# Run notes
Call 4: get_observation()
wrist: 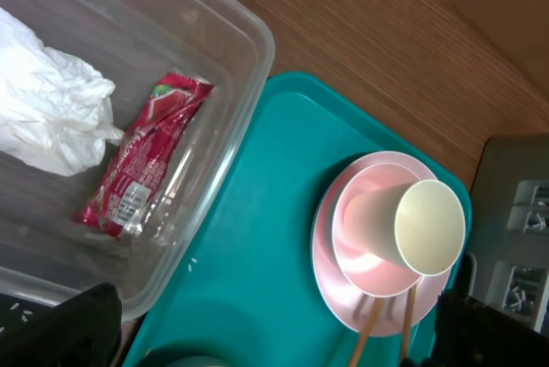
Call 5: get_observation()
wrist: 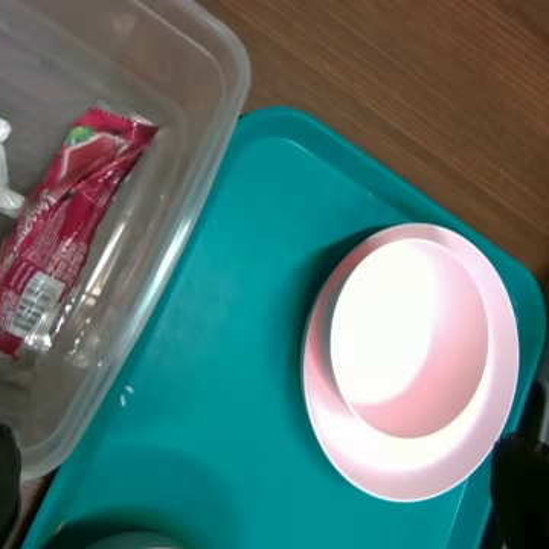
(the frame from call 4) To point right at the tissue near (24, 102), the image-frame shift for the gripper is up.
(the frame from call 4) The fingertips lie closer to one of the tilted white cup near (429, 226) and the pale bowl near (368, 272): the tilted white cup.
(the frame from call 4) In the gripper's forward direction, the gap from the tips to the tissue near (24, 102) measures 5.1 inches.
